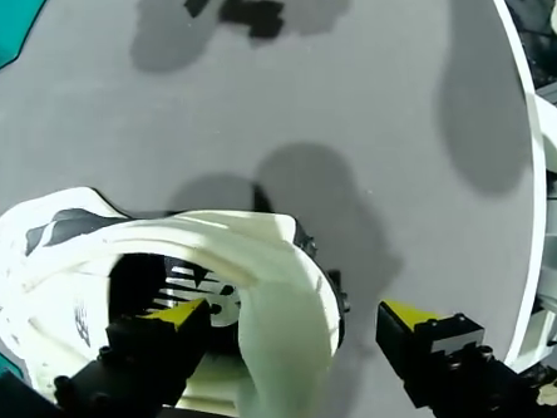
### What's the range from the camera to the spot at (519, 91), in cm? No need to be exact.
18cm

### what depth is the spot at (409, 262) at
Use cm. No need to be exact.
18cm

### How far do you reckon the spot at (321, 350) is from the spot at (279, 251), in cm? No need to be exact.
4cm

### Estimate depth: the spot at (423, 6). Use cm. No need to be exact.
17cm

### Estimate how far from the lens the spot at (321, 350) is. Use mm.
72mm

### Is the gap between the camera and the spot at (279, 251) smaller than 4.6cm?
no

